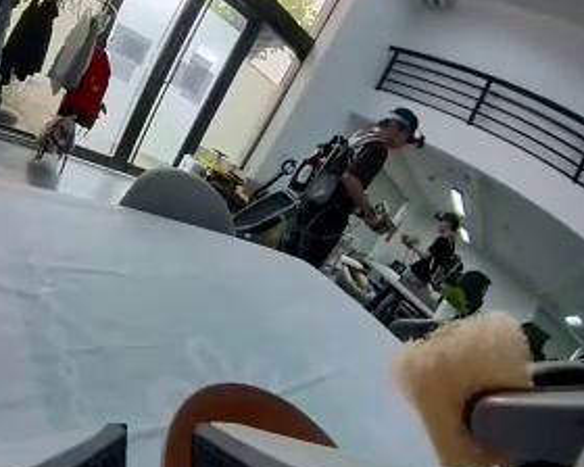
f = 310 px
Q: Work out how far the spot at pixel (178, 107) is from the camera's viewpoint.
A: 3.47 m
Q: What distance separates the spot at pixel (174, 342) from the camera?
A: 0.22 m
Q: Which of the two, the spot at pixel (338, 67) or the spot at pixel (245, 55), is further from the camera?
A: the spot at pixel (338, 67)
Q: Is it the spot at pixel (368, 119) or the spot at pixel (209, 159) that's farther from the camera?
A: the spot at pixel (368, 119)
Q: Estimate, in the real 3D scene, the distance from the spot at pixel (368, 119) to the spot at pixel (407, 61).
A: 1.12 m
